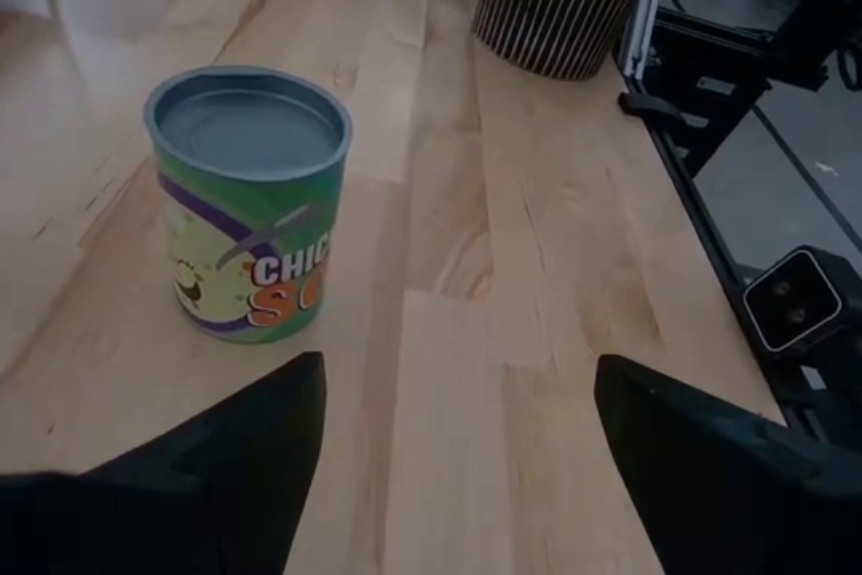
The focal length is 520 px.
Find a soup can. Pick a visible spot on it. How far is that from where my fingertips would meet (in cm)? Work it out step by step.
Where the fingertips would meet: at (471, 383), depth ≈ 11.0 cm
Soup can: at (249, 202), depth ≈ 15.7 cm
Ahead = object depth − fingertip depth = 15.7 − 11.0 = 4.7 cm
Right of the fingertips ≈ -6.3 cm
Down from the fingertips ≈ -4.7 cm
Total distance = √(ahead² + right² + down²) = √(4.7² + (-6.3)² + (-4.7)²) = 9.2 cm
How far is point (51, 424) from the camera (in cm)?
17.3
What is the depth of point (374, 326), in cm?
23.3
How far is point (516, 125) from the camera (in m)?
0.39
